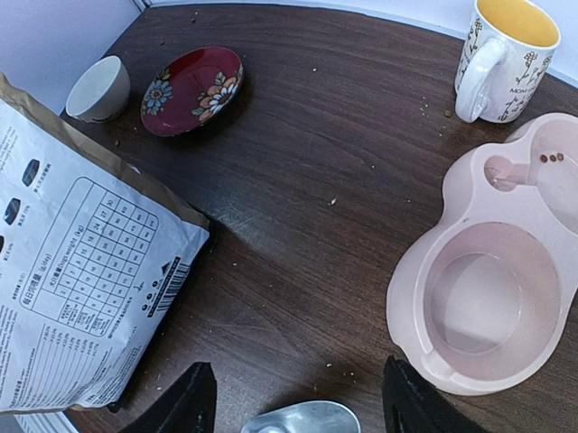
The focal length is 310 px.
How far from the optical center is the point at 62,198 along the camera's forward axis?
0.485 feet

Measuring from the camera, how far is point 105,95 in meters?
0.353

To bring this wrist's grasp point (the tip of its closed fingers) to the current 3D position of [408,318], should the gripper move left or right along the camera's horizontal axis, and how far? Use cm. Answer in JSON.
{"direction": "right", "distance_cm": 8.2}

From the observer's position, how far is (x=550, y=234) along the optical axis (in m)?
0.187

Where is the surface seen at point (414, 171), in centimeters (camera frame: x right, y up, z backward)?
(11.8, 4.2, -28.4)

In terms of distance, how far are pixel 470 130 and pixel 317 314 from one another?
0.248 meters

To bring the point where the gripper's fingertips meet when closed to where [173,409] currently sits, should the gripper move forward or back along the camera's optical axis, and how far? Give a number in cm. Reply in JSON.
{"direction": "back", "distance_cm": 3.0}

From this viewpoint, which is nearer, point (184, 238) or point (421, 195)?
point (184, 238)

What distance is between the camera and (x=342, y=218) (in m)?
0.285

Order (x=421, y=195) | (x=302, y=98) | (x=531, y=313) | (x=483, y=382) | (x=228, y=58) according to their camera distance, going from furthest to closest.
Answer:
(x=228, y=58) > (x=302, y=98) > (x=421, y=195) > (x=531, y=313) > (x=483, y=382)

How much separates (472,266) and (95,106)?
497mm

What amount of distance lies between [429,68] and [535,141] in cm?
16.1

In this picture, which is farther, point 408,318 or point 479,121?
point 479,121

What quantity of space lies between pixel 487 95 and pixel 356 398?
30.8 cm

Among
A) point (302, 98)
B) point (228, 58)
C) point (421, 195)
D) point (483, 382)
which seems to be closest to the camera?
point (483, 382)

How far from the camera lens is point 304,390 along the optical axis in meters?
0.241

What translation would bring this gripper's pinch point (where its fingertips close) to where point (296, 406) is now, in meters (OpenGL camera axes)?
(0.001, -0.114, -0.141)

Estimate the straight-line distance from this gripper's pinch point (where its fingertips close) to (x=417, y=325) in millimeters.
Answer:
134

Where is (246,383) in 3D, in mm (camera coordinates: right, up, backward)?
(-44, -157, -252)

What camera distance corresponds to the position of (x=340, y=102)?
0.329 meters

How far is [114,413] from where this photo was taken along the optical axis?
0.264 metres

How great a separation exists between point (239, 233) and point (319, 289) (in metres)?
0.097

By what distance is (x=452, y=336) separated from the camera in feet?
0.736

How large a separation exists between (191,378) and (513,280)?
0.888ft

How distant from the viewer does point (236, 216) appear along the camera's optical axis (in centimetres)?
31.0

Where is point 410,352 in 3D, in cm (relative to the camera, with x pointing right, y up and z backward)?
(8.8, -10.4, -20.5)
